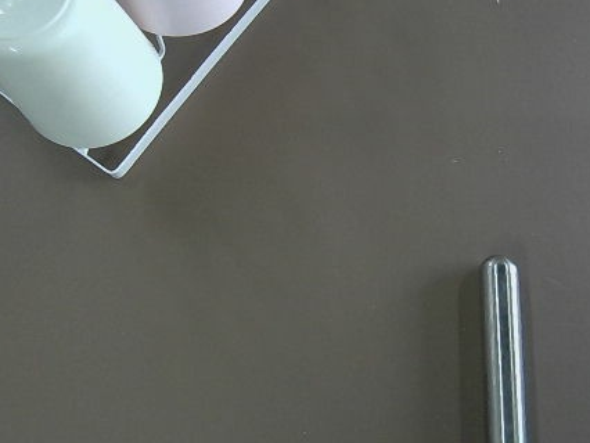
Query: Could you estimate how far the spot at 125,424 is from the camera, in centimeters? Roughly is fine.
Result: 40 cm
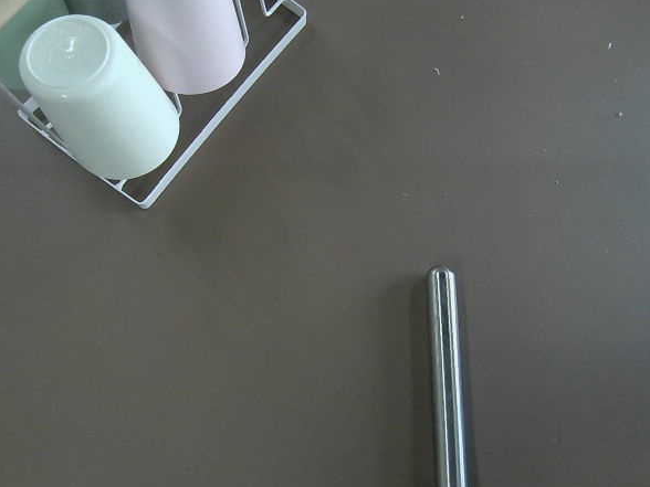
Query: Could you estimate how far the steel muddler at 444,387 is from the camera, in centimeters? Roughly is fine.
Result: 40 cm
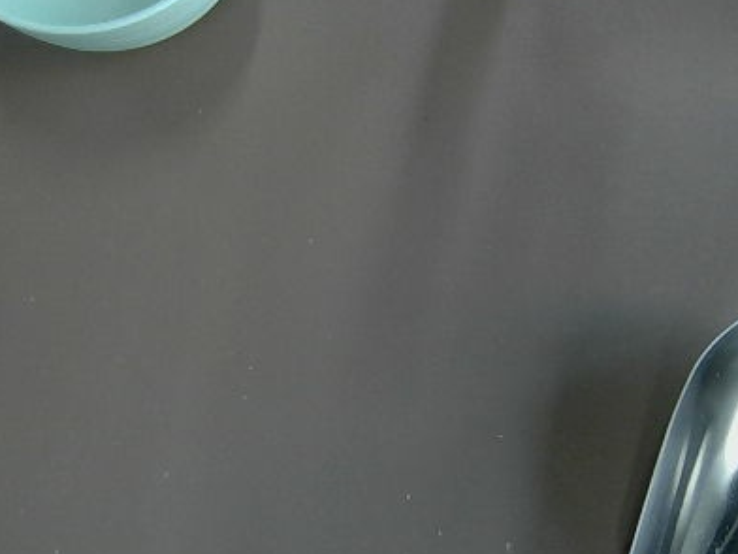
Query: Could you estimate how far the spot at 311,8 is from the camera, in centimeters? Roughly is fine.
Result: 39 cm
